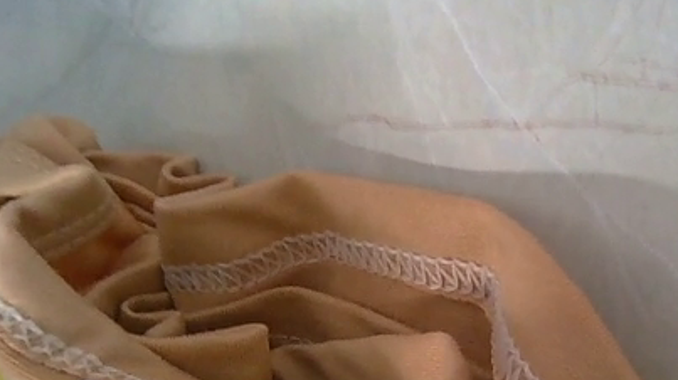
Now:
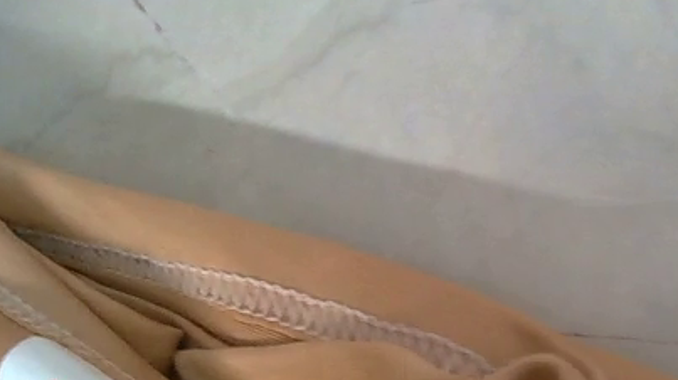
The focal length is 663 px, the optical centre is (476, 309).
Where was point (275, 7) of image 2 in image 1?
out of view
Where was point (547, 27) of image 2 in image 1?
out of view
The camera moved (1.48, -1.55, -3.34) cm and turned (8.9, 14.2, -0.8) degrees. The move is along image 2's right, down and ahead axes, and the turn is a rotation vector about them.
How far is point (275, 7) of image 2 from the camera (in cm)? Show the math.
In image 1: out of view, so can't triangulate
Estimated depth ≈ 13.9 cm
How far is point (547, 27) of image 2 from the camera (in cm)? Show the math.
In image 1: out of view, so can't triangulate
Estimated depth ≈ 11.8 cm
